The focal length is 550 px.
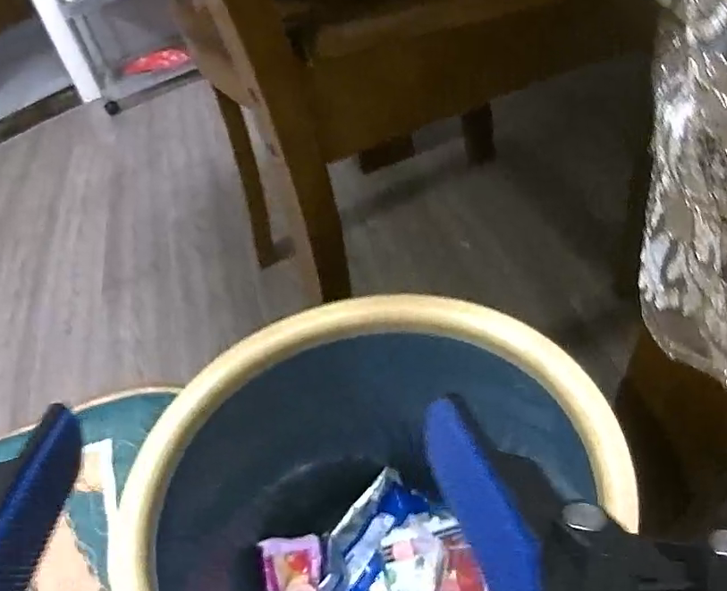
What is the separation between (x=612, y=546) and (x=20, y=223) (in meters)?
1.200

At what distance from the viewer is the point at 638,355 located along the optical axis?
0.947 feet

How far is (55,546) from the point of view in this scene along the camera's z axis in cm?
27.2

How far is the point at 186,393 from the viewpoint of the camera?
0.303 metres

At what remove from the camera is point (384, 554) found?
402 mm

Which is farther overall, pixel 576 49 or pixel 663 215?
pixel 576 49

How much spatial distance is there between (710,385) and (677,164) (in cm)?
11.2

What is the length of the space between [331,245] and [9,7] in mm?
3303

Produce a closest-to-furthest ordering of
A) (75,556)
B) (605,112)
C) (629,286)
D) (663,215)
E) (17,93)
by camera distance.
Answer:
(663,215) → (75,556) → (629,286) → (605,112) → (17,93)

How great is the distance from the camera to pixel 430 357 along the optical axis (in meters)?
0.334

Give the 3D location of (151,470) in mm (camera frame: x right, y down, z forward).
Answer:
(-112, 97, 273)

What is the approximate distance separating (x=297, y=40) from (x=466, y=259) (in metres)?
0.476

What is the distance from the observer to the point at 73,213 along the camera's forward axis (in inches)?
38.20

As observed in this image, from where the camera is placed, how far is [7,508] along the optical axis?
0.070 meters

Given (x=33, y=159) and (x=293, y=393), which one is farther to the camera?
(x=33, y=159)

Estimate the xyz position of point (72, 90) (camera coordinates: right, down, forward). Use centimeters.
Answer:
(-90.8, -65.7, 148.8)

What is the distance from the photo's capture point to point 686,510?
11.29 inches

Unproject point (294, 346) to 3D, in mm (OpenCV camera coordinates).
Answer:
(-40, 30, 325)

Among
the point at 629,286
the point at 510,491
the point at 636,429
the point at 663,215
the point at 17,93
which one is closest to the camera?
the point at 510,491

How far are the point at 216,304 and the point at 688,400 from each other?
611 millimetres

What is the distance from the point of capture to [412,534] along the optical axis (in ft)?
1.354

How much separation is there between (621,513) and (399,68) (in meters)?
0.257
